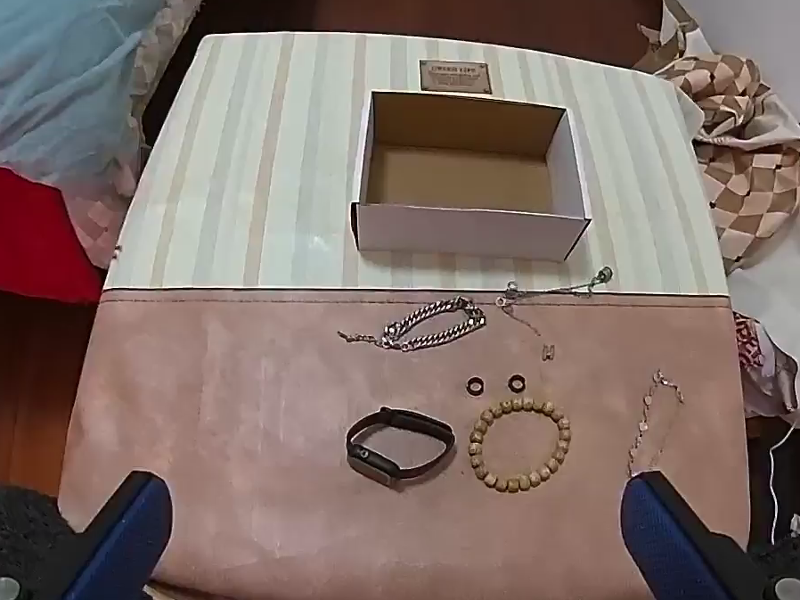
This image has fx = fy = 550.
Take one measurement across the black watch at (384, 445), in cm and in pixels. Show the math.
True size ≈ 7.4 cm
Edges: (347, 437), (446, 459)
Size in the image = √((446 - 347)² + (459 - 437)²) = 101 px
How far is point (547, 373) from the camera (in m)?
0.420
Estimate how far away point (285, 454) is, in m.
0.390
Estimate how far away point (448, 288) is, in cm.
44.6
